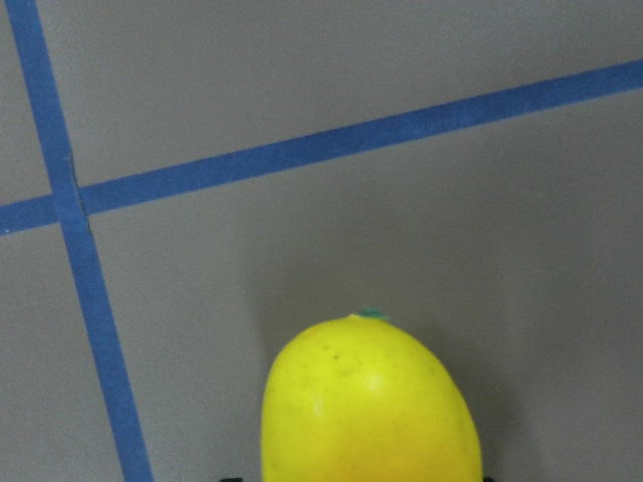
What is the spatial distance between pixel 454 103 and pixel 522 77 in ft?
0.097

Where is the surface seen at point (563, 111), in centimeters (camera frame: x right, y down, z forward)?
(9.8, -5.3, 18.9)

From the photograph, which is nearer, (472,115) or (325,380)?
(325,380)

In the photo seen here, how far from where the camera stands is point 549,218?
0.626ft

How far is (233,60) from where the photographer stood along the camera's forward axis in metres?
0.187

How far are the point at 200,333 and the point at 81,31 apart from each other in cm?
13.0

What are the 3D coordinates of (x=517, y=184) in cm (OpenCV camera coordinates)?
(8.0, -2.4, 19.0)

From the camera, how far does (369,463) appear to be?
0.150 m

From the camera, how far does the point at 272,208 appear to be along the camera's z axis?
18.9 cm

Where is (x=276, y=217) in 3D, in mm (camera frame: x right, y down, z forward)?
(-18, -10, 189)

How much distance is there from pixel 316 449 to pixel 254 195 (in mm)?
97

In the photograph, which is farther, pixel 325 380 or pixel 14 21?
pixel 14 21

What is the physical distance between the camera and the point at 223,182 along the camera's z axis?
7.39 inches

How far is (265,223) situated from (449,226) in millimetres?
75

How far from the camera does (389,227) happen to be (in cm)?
19.0

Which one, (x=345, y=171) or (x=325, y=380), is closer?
(x=325, y=380)

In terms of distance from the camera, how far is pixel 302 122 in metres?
0.188

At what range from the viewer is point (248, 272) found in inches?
7.46

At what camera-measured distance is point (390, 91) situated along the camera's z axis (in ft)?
0.618

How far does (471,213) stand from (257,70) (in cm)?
10.4
